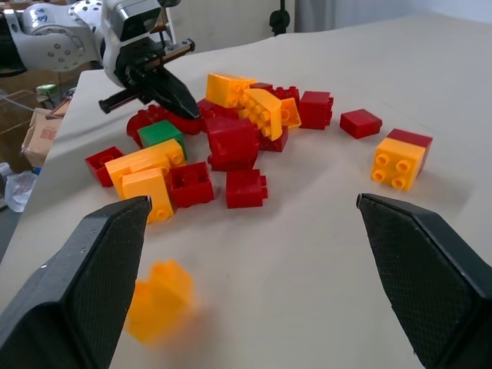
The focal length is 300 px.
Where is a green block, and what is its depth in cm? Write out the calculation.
Location: (163, 131)
Edges: (139, 129), (183, 141)
Span in the image = √((183 − 139)² + (141 − 129)²) = 46 px
Physical span ≈ 4.5 cm
Depth = focal length × physical span / span in the image = 300 × 4.5 / 46 = 29.3 cm
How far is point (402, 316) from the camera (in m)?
0.077
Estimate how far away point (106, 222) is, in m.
0.074
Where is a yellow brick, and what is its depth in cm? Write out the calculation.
Location: (397, 157)
Edges: (375, 156), (418, 171)
Span in the image = √((418 − 375)² + (171 − 156)²) = 46 px
Physical span ≈ 3.3 cm
Depth = focal length × physical span / span in the image = 300 × 3.3 / 46 = 21.5 cm
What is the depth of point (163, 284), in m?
0.177
